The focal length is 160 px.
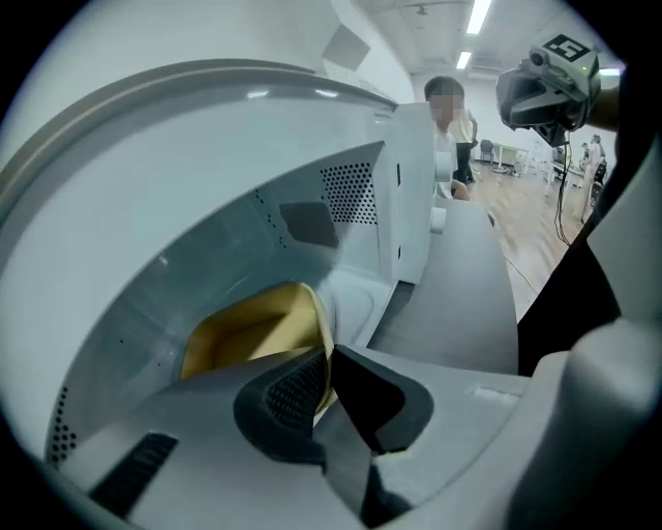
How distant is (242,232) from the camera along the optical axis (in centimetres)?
29.4

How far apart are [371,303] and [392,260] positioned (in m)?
0.070

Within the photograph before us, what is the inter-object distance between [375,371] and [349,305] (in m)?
0.155

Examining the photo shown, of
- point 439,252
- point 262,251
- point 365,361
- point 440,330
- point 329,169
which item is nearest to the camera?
point 365,361

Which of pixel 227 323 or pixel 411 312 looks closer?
pixel 227 323

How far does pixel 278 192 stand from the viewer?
221 mm

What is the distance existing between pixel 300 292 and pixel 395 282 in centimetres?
14.9

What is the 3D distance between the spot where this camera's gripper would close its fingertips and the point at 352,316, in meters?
0.106

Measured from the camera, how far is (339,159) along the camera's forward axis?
0.433 feet

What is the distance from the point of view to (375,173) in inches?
4.81

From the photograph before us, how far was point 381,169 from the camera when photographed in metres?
0.119

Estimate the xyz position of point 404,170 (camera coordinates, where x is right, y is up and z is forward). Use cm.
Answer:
(7.6, 9.8, 13.7)

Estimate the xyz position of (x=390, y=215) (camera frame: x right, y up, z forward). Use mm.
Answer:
(60, 50, 146)

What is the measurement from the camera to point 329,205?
7.00 inches

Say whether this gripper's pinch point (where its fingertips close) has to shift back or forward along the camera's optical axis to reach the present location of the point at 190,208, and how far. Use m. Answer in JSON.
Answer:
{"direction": "back", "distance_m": 0.070}

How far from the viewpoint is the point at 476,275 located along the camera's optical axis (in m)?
0.222

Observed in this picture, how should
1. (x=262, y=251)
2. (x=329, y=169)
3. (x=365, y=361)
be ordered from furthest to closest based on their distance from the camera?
(x=262, y=251), (x=329, y=169), (x=365, y=361)

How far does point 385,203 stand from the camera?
13.9 cm

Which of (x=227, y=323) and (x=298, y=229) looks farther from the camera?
(x=298, y=229)

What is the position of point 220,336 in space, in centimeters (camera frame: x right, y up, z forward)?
(-13.6, -8.8, 16.1)

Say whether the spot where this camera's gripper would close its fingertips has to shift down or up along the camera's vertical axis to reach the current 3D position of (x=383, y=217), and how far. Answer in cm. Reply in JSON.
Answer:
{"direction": "up", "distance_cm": 10.2}

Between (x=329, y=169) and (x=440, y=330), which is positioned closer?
(x=329, y=169)

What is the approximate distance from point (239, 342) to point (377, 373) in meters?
0.165

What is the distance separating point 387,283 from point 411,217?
9.3 cm

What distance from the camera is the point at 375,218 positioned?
153 mm

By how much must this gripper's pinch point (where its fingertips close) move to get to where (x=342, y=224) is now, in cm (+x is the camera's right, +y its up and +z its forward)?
(0.7, 10.4, 7.5)

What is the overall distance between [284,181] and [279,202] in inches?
1.70
